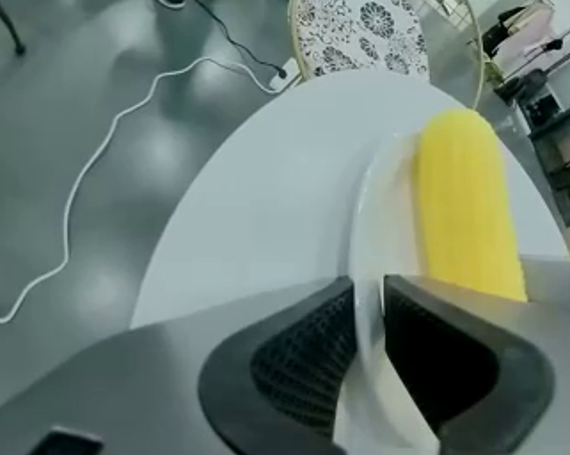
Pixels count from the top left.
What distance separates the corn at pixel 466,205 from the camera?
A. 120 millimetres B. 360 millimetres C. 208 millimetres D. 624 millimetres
A.

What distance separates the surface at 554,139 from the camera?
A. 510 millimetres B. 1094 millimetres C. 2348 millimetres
C.

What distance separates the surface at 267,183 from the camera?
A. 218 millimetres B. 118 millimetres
B.

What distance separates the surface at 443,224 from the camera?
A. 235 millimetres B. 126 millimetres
B.

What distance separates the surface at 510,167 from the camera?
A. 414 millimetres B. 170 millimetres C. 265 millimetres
C.

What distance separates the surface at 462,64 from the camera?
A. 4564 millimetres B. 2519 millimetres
B.

